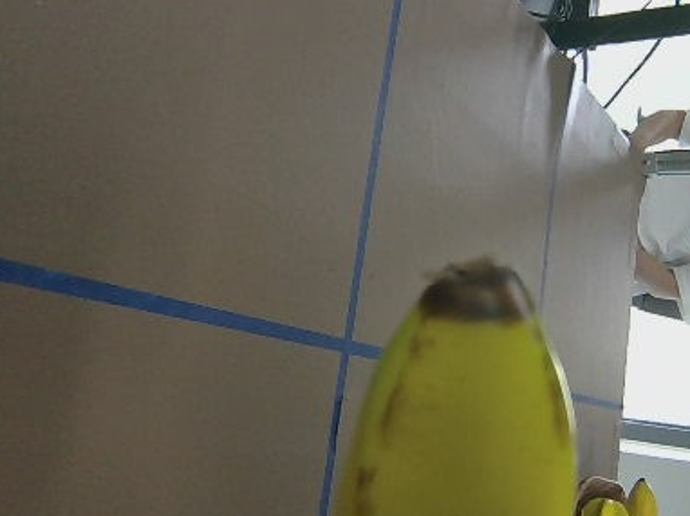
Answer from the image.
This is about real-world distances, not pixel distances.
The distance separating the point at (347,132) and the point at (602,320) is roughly 26.6 inches.
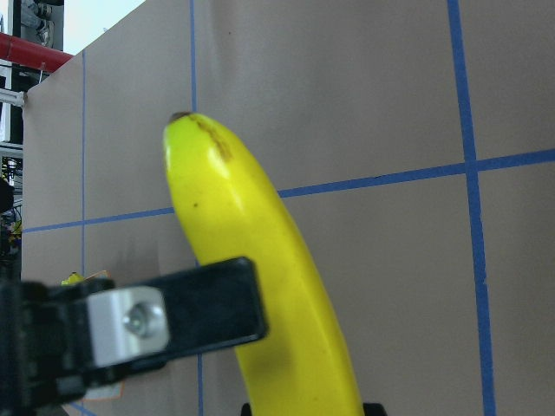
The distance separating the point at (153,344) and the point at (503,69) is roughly 14.6 inches.
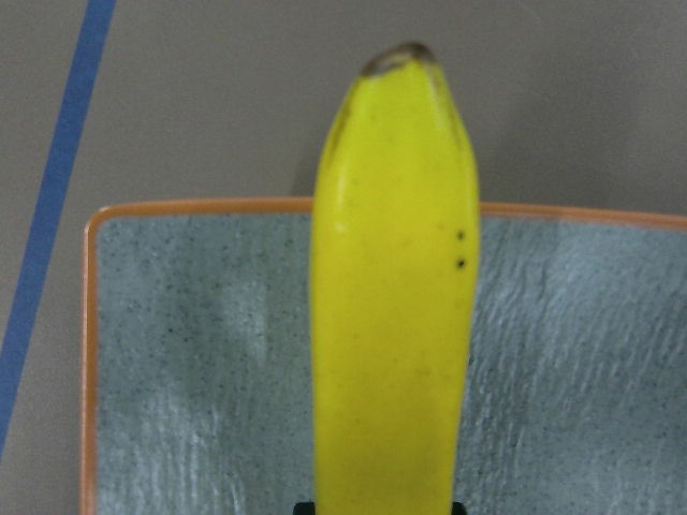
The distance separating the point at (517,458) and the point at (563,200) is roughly 3.9 inches.
